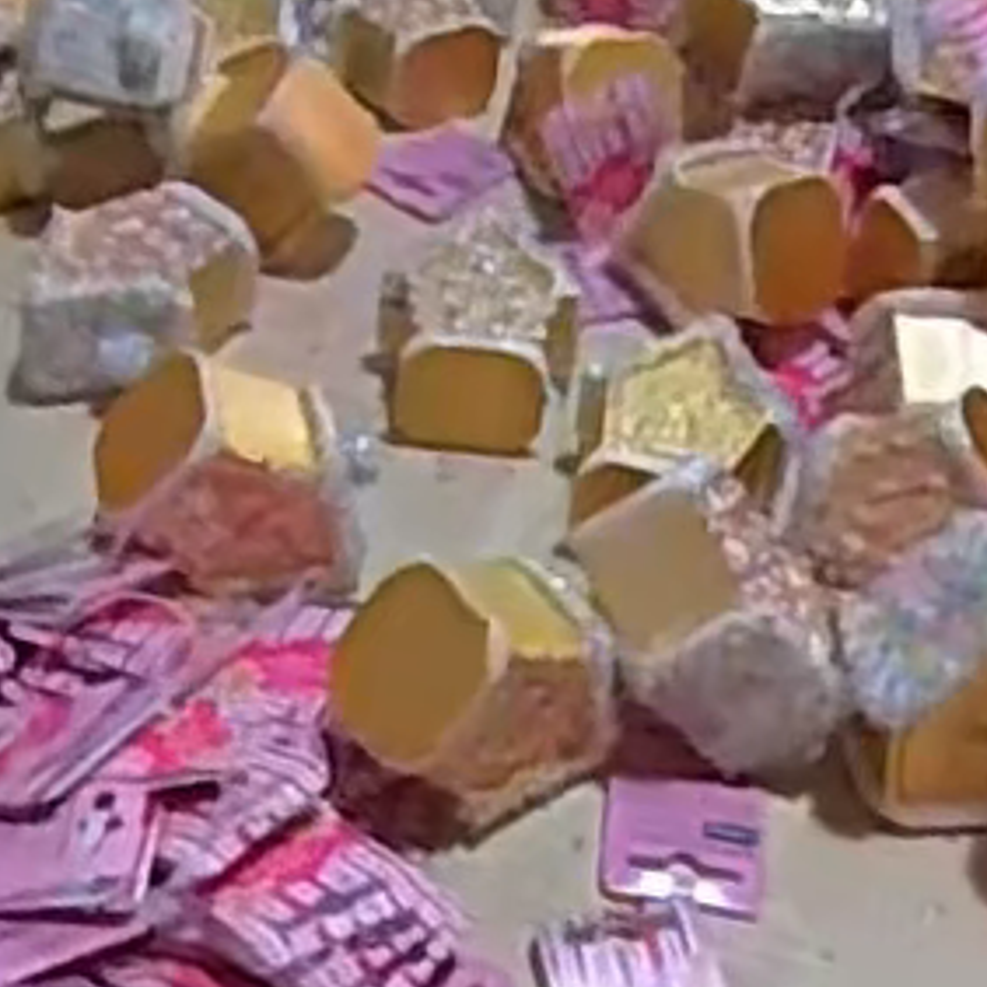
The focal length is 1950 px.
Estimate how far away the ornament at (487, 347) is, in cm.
68.4
